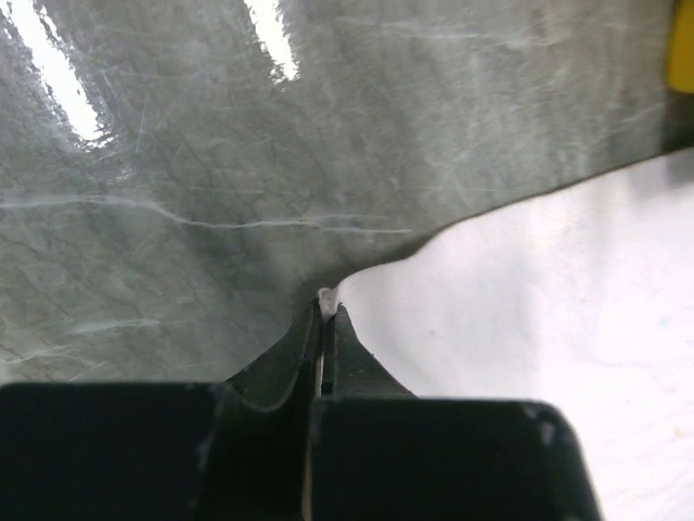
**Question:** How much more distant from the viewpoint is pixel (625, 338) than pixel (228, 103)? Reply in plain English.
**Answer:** That's about 10.9 centimeters.

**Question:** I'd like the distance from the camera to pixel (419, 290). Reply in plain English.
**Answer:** It's 18.0 centimeters away.

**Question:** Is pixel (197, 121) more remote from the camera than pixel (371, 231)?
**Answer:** No

